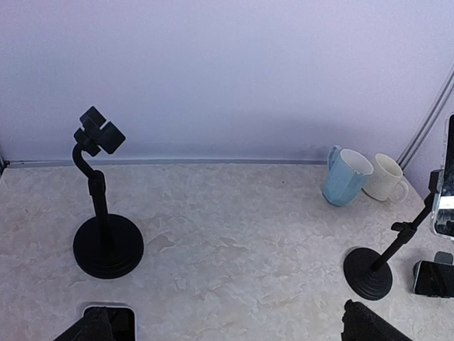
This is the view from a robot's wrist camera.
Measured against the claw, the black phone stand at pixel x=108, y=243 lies left.
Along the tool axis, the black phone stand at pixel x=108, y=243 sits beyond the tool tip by 0.244 meters.
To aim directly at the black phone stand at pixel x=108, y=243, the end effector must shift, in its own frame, down.
